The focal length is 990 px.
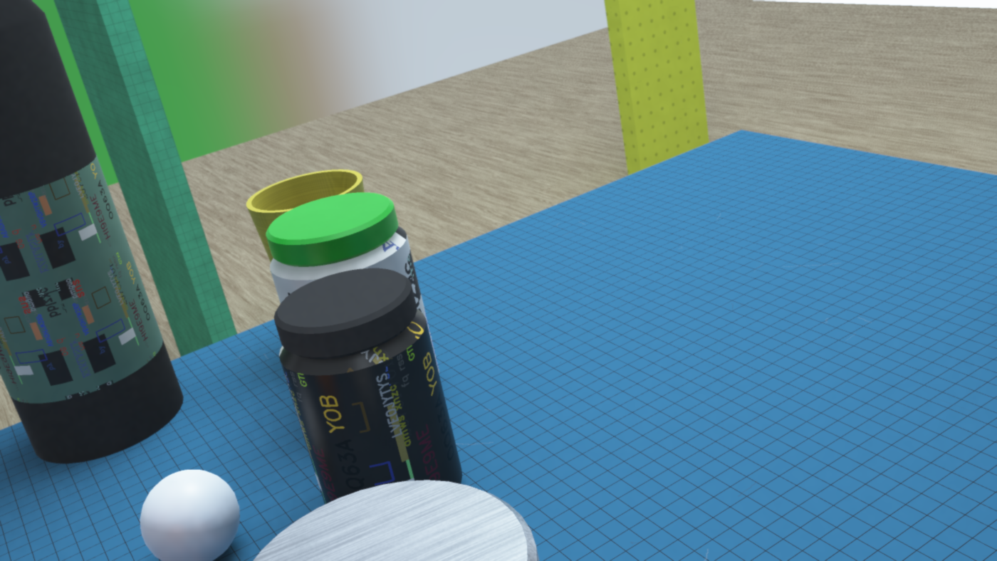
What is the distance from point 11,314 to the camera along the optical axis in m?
0.52

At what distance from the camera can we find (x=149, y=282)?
3.42 meters

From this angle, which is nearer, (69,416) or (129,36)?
(69,416)

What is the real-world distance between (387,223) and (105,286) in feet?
0.53

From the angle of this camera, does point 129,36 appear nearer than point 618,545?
No

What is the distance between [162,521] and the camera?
0.43m

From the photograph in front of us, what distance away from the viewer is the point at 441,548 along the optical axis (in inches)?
9.48

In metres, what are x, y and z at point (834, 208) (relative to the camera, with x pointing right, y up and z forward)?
(0.231, 0.049, 0.684)

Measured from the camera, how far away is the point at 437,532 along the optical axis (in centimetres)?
24.7

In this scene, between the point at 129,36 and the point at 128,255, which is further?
the point at 129,36

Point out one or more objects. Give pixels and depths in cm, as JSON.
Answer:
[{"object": "jar", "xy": [365, 383], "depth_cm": 40.8}]

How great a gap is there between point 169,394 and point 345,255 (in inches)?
6.54

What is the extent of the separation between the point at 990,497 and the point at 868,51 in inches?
175.08

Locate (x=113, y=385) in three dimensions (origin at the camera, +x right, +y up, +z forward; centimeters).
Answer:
(-21.2, -5.8, 54.7)

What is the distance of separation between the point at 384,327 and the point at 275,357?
24.6 cm

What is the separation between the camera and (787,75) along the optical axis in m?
4.33

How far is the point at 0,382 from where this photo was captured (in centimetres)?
287.7

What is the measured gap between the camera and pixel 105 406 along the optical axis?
54.7cm
